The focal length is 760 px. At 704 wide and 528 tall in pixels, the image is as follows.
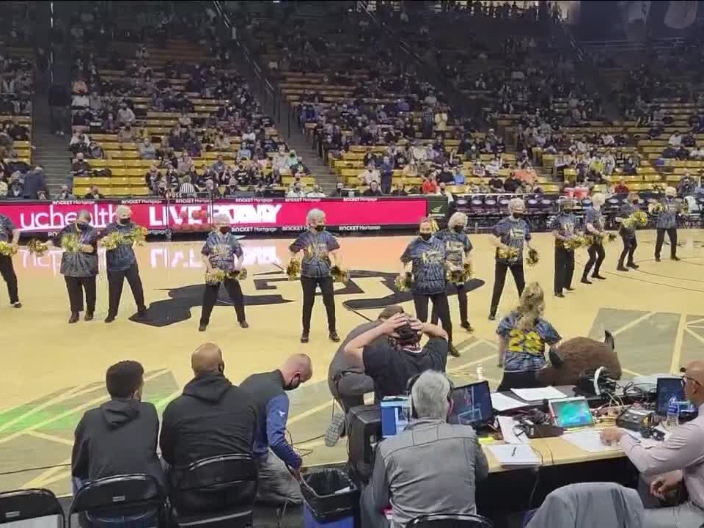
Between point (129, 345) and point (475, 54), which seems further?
point (475, 54)

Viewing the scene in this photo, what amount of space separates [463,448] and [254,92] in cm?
2622

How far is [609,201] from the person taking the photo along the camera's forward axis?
21947mm

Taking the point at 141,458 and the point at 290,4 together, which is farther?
the point at 290,4

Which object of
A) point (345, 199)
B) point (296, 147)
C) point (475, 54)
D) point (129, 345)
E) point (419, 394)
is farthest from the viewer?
point (475, 54)

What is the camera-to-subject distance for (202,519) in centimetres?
419

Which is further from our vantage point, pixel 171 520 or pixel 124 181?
pixel 124 181

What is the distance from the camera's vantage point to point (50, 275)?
546 inches

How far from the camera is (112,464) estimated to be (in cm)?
411

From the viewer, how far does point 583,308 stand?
1133 cm

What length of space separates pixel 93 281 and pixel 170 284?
2557 mm

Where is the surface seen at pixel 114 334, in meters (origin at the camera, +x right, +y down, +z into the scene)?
(-3.05, 0.91, 9.78)

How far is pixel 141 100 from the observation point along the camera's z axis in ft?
82.7

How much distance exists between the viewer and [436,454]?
12.5ft

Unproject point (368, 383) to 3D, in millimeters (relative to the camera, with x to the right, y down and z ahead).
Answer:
(130, 939, 5917)

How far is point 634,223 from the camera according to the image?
14635 mm

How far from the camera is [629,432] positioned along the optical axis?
15.4 feet

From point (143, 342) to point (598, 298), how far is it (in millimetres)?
7098

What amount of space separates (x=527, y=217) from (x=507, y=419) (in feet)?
58.5

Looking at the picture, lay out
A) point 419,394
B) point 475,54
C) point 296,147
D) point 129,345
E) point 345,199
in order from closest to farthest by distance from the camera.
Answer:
point 419,394
point 129,345
point 345,199
point 296,147
point 475,54

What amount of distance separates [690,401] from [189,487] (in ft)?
9.60

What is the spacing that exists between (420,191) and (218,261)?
1287cm

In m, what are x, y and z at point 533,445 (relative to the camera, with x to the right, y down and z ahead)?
(1.11, 1.11, 4.59)
